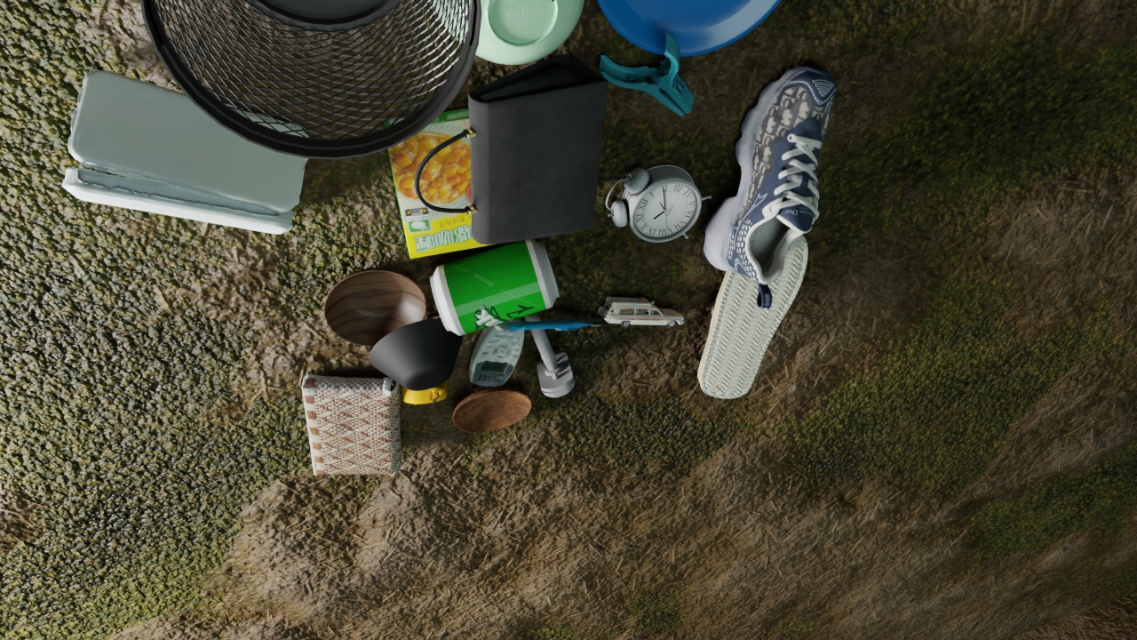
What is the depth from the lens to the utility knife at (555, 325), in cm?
105.3
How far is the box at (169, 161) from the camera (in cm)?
81.6
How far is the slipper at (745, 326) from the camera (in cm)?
112.5
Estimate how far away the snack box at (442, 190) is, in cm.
90.3
